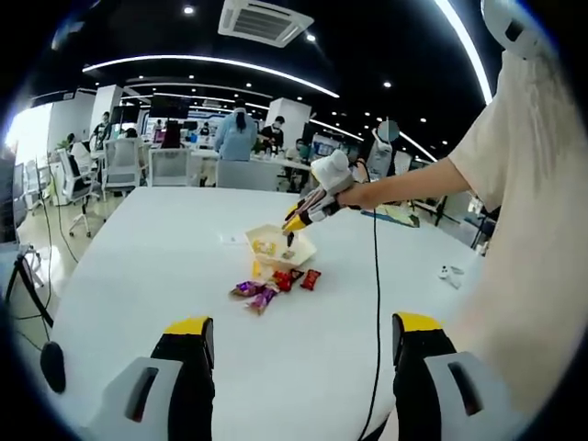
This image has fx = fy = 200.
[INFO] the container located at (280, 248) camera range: 0.585 metres
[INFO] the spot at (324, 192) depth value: 0.406 metres
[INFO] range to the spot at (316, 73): 3.201 metres
